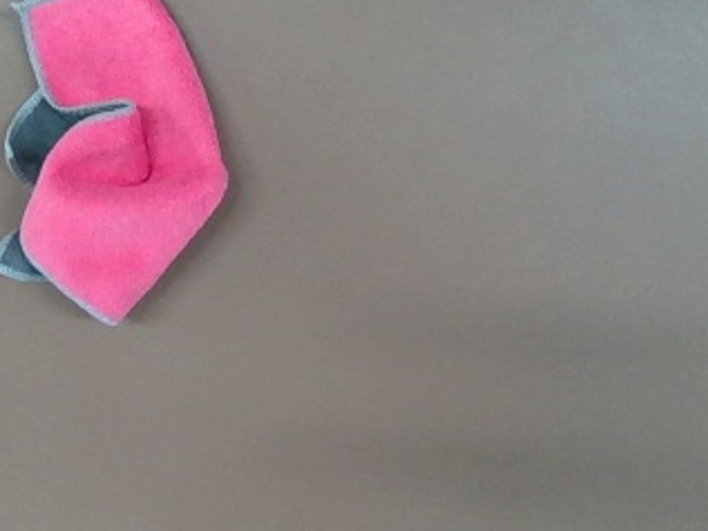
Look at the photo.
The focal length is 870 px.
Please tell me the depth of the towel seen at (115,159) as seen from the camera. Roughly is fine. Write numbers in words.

Fifty-three centimetres

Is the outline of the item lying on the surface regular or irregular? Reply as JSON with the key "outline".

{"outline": "irregular"}

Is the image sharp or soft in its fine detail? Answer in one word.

Soft

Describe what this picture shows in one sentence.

A crumpled pink cloth with a grey edge and a dark grey underside lies at the upper left of a plain grey-brown surface.

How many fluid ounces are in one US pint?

16 fluid ounces

